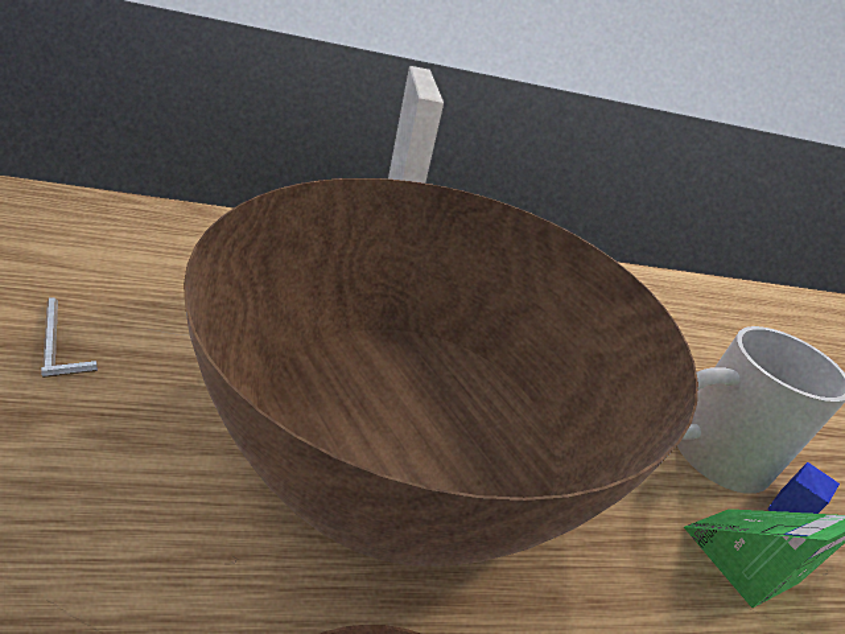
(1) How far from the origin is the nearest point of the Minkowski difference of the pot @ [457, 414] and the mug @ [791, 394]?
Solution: About 3.7 centimeters.
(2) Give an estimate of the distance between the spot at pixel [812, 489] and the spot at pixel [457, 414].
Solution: About 22.0 centimeters.
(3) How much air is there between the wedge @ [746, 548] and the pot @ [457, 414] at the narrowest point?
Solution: About 7.4 centimeters.
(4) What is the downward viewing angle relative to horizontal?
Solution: About 35 deg.
